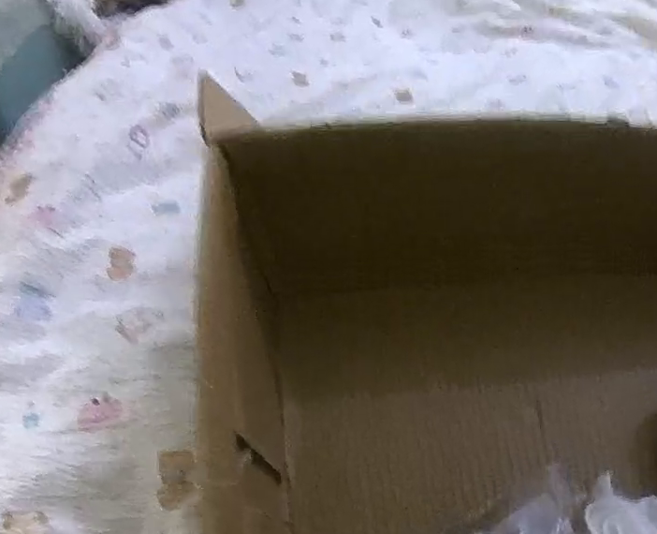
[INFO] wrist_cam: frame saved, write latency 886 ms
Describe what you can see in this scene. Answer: An open brown cardboard box rests on a pale fabric printed with small colourful designs. Inside the box, near the bottom of the view, there is some crumpled whitish, partly see-through material. The inside of the box is in shadow towards the far wall.
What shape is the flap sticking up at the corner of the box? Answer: The flap sticking up at the corner looks triangular.
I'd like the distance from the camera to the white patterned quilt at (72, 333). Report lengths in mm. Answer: Approximately 308 millimeters.
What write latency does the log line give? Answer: The log line gives a write latency of 886 ms.
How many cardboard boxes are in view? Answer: Just one.
